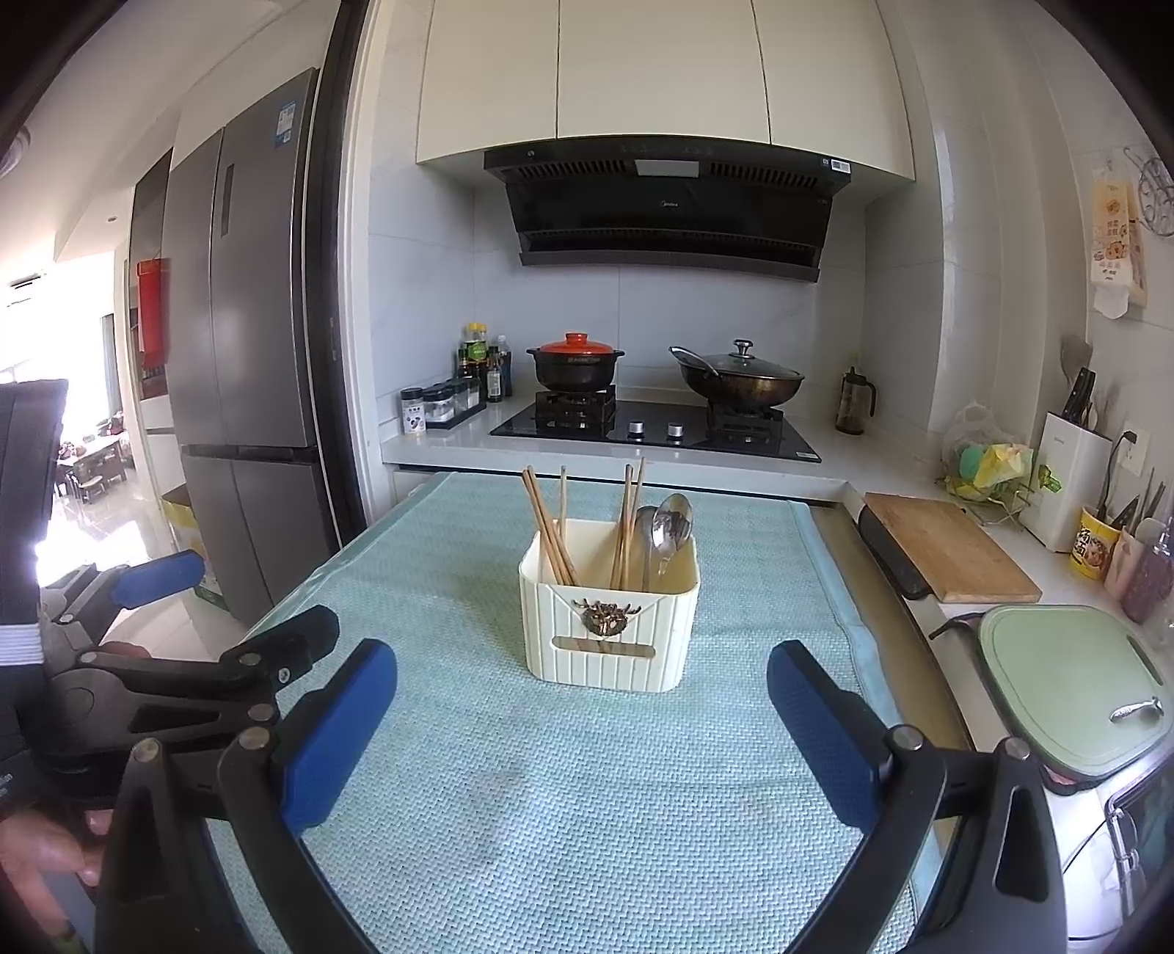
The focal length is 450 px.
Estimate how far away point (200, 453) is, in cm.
111.5
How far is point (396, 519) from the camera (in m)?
0.760
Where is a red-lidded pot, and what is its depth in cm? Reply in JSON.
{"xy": [577, 365], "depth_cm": 106.1}
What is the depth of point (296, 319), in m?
0.834
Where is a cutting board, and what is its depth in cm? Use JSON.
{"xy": [960, 561], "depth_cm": 46.1}
